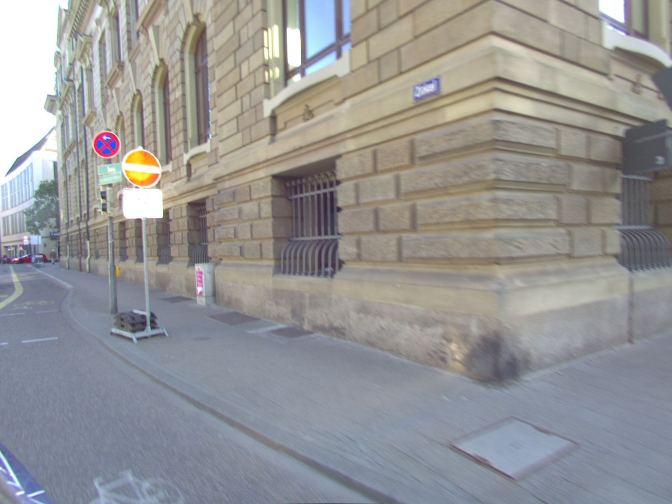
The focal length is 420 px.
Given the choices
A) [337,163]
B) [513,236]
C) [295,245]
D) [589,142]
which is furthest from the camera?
[295,245]

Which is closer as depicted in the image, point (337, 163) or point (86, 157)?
point (337, 163)

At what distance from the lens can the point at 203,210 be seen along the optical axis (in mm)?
11815

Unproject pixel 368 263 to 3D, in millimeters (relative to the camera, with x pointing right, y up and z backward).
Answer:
(462, -162, -5882)

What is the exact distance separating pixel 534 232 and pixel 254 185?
5.40 metres

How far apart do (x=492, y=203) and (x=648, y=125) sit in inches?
107

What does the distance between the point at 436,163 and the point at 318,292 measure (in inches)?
109

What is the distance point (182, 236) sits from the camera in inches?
492

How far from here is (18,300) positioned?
555 inches

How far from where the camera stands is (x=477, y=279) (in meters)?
4.45

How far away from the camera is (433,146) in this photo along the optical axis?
4764mm

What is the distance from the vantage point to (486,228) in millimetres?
4433

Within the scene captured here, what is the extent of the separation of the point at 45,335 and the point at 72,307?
14.4ft

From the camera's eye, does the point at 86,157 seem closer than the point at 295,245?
No

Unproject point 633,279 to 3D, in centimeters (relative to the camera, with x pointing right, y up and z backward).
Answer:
(393, -35, -555)

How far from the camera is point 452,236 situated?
4691 millimetres

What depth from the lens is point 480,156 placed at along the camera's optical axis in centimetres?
439

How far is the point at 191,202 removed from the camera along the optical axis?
1178cm

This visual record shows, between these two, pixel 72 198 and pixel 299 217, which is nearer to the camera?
pixel 299 217

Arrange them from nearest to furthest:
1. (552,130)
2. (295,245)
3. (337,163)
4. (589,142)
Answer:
(552,130)
(589,142)
(337,163)
(295,245)

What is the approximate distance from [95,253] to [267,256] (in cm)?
2226

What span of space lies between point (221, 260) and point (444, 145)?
657 centimetres

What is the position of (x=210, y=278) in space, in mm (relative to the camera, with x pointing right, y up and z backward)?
(-3057, -615, -10167)
